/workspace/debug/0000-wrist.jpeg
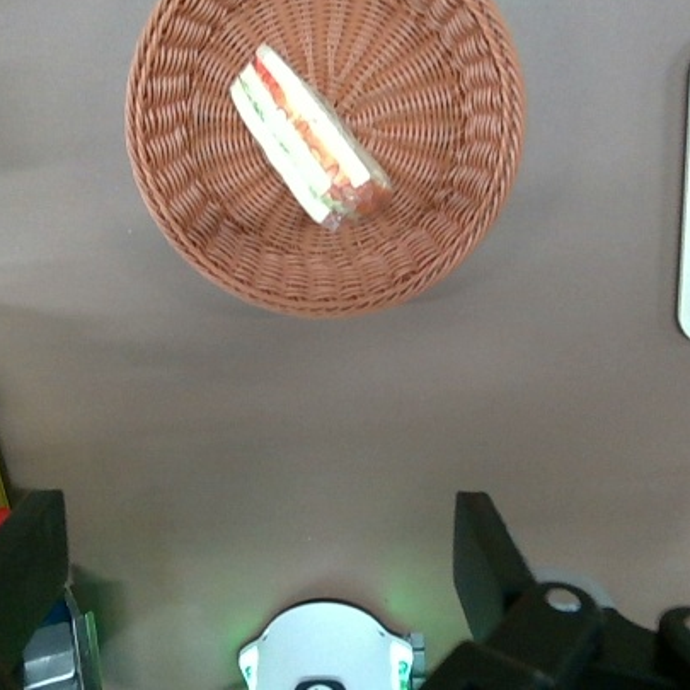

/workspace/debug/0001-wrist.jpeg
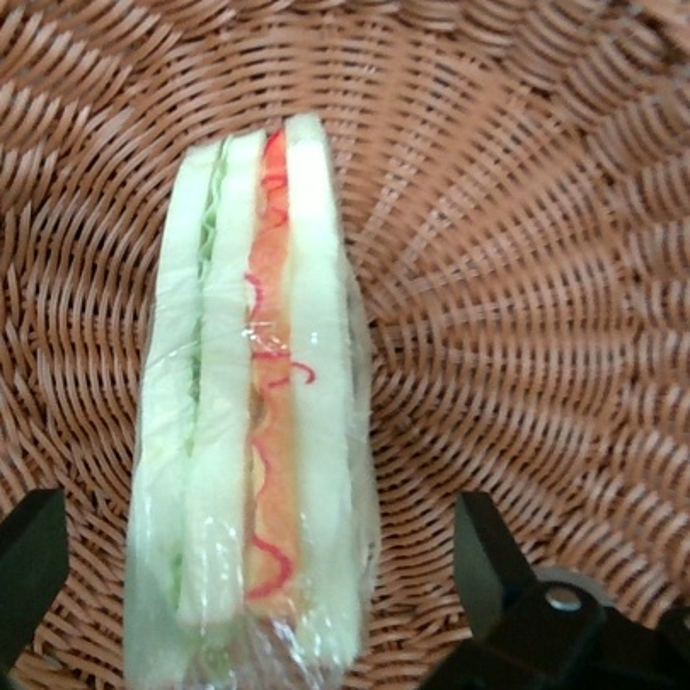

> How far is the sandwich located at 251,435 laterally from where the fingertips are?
0.2 centimetres to the left
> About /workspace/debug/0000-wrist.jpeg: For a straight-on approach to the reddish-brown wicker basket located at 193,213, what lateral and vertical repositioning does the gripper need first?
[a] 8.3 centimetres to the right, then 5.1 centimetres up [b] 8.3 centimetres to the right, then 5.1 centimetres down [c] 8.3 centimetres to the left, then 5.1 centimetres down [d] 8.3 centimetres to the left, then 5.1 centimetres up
[d] 8.3 centimetres to the left, then 5.1 centimetres up
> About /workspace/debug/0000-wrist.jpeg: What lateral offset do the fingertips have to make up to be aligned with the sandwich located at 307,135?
0.9 centimetres to the right
